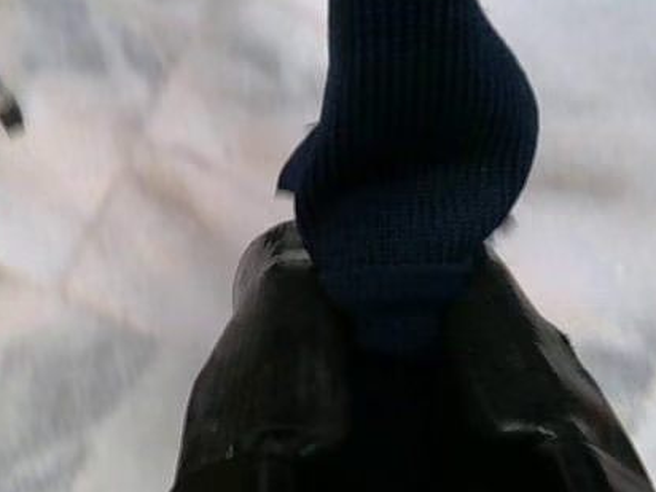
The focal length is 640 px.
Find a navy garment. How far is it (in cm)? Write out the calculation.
Location: (411, 169)
Edges: (324, 90), (535, 124)
Size in pixels = sqrt((535 - 324)^2 + (124 - 90)^2) = 214 px
Actual size: about 2.2 cm
Distance from the camera = focal length * actual size / size in pixels = 640 * 2.2 / 214 = 6.6 cm
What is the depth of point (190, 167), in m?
0.752
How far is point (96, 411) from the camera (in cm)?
69.3
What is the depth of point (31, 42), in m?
0.837
